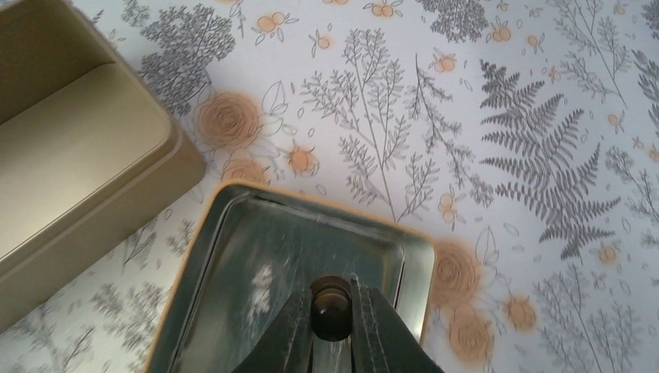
what depth is the spot at x=622, y=346 at
[A] 12.3 centimetres [B] 22.1 centimetres
B
What is the depth value of the spot at x=171, y=269?
[A] 19.3 centimetres [B] 35.2 centimetres [C] 10.6 centimetres
A
Give me the depth of the spot at x=617, y=105.
[A] 208.9 centimetres [B] 52.6 centimetres [C] 26.4 centimetres [D] 104.8 centimetres
C
From the camera, how far is the spot at x=565, y=294?
[A] 22.3 centimetres [B] 12.5 centimetres [C] 39.9 centimetres [D] 71.3 centimetres
A
